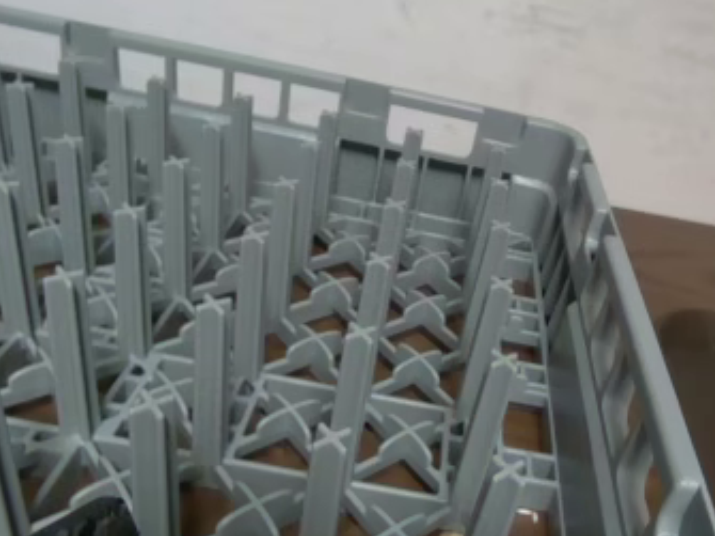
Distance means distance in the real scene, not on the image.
pixel x=214, y=385–pixel x=543, y=526 distance: 153 mm
depth reading for pixel x=517, y=257: 460 mm
lens-to-pixel x=498, y=193 distance: 401 mm
depth gap pixel x=165, y=90 vs pixel x=453, y=449: 146 mm
depth of pixel x=214, y=385: 274 mm
